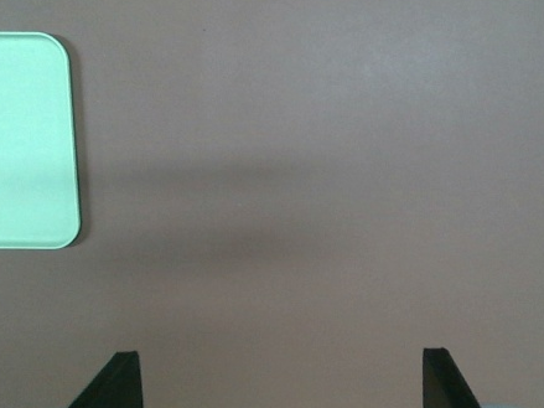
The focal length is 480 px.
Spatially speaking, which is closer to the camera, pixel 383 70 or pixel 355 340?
pixel 383 70

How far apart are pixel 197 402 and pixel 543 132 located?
1.875ft

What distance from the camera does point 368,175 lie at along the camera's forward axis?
58.7cm

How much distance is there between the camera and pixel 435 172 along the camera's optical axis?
57.8 cm

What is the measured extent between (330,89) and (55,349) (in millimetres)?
499

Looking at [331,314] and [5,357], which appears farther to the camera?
[5,357]

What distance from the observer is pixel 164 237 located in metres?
0.628

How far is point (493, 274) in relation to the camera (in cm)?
59.7

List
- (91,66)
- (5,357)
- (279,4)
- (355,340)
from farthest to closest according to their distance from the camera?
(5,357), (355,340), (91,66), (279,4)

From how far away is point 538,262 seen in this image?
0.589m

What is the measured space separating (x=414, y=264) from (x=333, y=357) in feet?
0.540

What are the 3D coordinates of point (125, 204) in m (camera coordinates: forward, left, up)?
(0.624, 0.183, 0.001)

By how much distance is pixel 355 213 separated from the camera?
23.56 inches

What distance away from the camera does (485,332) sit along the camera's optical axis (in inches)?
24.19

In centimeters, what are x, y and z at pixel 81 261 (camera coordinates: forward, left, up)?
(64.5, 24.5, -7.3)

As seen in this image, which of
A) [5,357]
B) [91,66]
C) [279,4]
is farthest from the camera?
[5,357]

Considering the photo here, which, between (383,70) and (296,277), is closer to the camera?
(383,70)

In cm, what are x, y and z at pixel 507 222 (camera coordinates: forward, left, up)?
(58.2, -29.7, -2.4)

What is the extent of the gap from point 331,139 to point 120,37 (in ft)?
0.921

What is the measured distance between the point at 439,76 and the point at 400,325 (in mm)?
321

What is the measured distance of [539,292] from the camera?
1.956ft

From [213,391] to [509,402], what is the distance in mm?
401

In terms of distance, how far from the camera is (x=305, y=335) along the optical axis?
63.8cm
